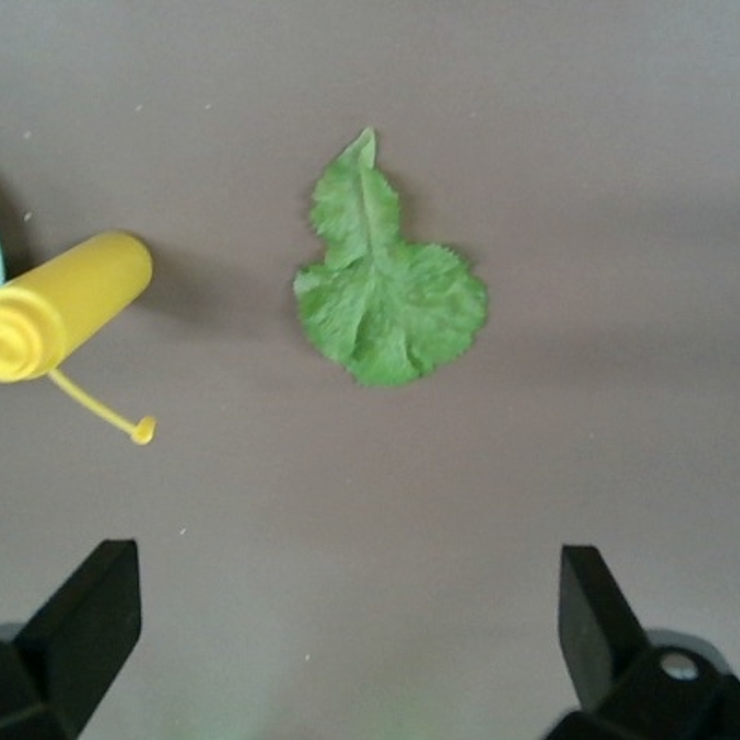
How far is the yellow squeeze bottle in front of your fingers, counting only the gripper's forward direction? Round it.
18 centimeters.
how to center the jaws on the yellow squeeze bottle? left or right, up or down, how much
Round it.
16 centimeters left and 3 centimeters up.
